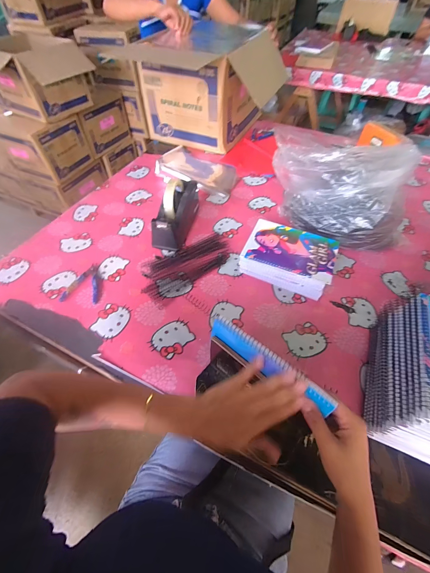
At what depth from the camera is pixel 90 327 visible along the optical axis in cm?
55.0

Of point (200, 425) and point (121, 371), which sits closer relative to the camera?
point (200, 425)

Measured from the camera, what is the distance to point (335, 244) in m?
0.63

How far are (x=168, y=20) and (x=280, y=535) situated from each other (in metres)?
1.50

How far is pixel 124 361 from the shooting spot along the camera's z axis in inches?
19.99

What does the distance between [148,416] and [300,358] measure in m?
0.31

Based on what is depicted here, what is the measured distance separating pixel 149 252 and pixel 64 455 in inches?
45.65

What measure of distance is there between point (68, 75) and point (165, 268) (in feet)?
5.28

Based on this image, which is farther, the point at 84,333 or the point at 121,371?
the point at 84,333

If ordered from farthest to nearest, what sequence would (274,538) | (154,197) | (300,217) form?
1. (154,197)
2. (300,217)
3. (274,538)

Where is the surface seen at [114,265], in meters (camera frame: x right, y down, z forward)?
(-0.260, -0.054, 0.664)

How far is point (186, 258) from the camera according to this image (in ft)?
2.18

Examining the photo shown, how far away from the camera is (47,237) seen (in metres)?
0.73

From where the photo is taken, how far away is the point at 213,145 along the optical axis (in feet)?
3.34

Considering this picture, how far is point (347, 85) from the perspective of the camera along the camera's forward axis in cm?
170.3

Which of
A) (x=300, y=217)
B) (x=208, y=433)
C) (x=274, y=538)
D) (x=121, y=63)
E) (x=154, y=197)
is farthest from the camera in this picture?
(x=121, y=63)

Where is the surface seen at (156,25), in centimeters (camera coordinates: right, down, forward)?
(-26.7, -119.1, 117.4)

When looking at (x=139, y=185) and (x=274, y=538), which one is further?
(x=139, y=185)

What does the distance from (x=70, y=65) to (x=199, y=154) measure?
1211mm

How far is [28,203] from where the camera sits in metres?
2.17

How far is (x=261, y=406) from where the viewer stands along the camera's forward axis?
35.4 centimetres

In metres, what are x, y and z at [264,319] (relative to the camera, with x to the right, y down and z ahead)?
(0.108, 0.073, 0.568)

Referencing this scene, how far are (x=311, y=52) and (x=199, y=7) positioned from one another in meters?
0.88
